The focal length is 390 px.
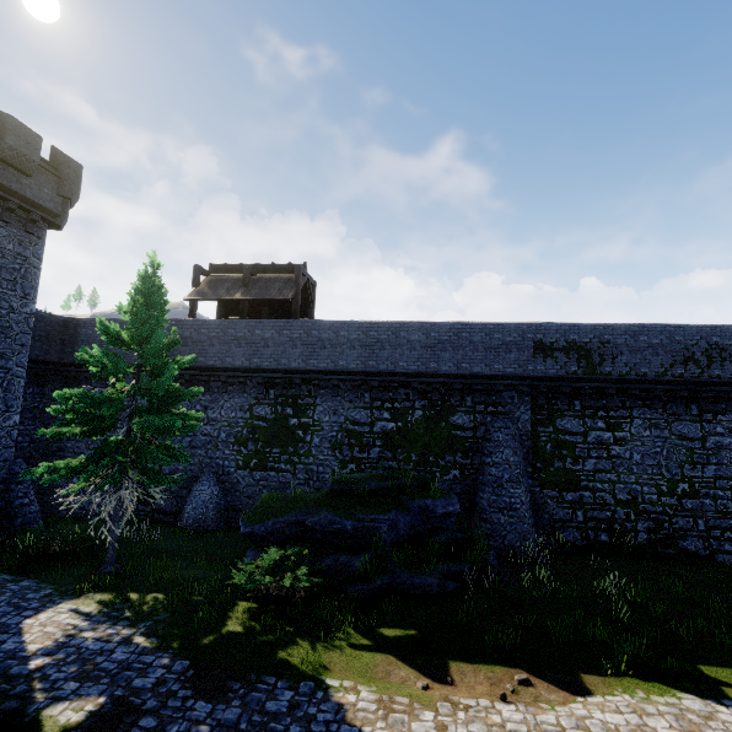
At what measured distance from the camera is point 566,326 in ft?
59.8

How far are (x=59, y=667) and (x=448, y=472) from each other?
1469cm

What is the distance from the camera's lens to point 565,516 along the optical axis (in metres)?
17.7

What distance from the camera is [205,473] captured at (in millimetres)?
20474

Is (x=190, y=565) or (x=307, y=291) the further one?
(x=307, y=291)

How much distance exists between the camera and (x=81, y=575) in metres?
13.1

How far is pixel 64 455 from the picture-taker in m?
22.0

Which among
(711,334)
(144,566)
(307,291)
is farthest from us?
(307,291)

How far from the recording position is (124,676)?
8.19 meters

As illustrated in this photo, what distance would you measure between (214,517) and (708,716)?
18.5m

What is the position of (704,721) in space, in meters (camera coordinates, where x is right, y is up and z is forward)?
(6.48, -6.81, 7.41)

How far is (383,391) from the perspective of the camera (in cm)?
1968

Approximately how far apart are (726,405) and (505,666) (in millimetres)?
15958

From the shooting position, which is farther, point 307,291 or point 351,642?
point 307,291

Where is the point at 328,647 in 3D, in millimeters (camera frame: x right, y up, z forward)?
(-898, -6872, 9656)

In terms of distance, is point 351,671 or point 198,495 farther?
point 198,495

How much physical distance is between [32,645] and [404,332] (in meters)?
16.1

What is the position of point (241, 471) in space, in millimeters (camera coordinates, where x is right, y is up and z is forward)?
(-6349, -5390, 20330)

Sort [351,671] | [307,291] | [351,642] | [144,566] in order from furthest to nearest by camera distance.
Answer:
1. [307,291]
2. [144,566]
3. [351,642]
4. [351,671]

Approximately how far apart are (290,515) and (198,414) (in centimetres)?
505

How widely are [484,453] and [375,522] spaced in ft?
23.4

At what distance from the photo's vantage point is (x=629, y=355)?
1765cm

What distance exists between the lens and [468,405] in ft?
62.2
